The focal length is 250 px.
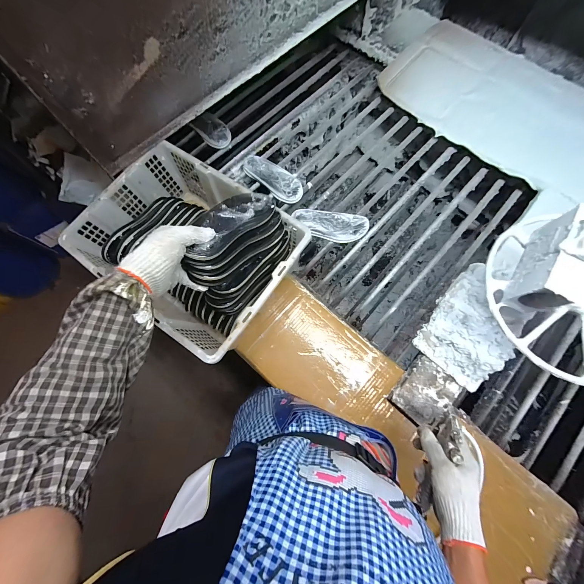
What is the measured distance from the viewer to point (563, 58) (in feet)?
3.621

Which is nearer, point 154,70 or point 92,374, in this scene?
point 92,374

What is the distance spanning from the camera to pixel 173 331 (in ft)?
1.652

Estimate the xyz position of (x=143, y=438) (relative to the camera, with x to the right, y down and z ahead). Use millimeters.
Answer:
(-776, 768, 1313)

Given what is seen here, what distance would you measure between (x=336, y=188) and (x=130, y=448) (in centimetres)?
171.7

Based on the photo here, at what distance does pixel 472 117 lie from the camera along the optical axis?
0.869 metres

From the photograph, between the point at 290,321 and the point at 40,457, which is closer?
the point at 40,457

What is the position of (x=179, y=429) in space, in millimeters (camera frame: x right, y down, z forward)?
(-608, 743, 1360)

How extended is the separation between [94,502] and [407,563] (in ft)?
5.112

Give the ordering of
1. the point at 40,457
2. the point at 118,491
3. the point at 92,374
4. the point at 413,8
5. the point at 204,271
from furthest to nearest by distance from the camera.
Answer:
the point at 118,491, the point at 413,8, the point at 204,271, the point at 92,374, the point at 40,457

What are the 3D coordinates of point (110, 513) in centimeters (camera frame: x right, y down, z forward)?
(-85.2, 104.0, 117.7)

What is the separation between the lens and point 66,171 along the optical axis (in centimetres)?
76.2

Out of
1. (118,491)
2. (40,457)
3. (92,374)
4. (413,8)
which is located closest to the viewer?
(40,457)

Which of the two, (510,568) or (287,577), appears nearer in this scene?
(287,577)

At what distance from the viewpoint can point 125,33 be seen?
489 millimetres

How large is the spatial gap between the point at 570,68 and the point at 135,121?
1783 mm

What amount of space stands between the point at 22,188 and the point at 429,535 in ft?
5.994

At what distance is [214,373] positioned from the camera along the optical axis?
1.346m

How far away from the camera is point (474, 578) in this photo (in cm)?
31.3

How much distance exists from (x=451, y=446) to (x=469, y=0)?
1948 mm

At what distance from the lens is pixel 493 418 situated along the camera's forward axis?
0.933 m

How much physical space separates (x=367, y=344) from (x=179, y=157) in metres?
0.679

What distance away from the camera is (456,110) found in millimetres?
872
